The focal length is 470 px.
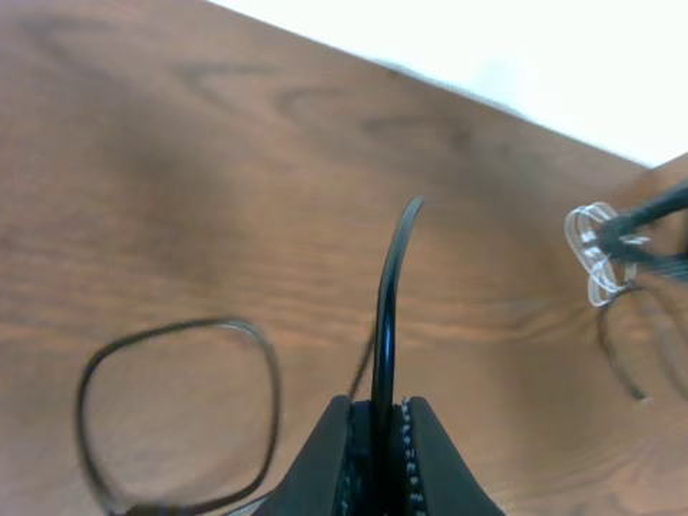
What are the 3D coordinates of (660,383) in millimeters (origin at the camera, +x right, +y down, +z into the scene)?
(472, 187, 653)

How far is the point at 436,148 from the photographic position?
22.62 inches

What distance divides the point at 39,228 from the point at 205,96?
183mm

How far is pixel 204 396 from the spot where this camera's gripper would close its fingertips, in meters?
0.29

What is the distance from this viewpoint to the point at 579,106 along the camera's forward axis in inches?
27.21

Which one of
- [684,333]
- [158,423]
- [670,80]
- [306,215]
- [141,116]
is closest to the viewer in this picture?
[158,423]

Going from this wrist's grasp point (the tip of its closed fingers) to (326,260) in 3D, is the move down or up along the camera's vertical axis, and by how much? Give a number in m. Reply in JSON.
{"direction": "up", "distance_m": 0.032}

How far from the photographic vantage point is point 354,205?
480 mm

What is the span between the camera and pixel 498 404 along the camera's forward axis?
0.49 m

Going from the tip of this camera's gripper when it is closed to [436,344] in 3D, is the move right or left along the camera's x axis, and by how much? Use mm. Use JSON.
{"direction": "right", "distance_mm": 89}

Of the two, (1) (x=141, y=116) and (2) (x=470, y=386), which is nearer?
(1) (x=141, y=116)

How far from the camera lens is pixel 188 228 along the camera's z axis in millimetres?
389

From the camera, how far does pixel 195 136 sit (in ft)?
1.37

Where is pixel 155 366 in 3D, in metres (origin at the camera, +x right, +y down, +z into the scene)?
(-0.134, 0.077, 0.344)

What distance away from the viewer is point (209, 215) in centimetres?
40.1

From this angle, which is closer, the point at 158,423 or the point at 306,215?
the point at 158,423

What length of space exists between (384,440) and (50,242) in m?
0.33

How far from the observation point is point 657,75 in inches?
24.99

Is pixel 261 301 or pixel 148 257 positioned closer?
pixel 148 257

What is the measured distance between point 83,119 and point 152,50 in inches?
3.80

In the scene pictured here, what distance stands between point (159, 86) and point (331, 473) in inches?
16.81

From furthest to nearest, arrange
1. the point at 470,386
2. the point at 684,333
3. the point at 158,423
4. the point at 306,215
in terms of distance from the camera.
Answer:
the point at 684,333, the point at 470,386, the point at 306,215, the point at 158,423

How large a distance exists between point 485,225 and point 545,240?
11.9cm

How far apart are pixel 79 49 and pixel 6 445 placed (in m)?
0.30

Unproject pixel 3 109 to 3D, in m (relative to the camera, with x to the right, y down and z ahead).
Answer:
(-0.243, -0.106, 0.352)

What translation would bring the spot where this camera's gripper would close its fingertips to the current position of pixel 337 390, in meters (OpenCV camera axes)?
(-0.012, 0.081, 0.309)

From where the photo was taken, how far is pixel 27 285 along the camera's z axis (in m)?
0.32
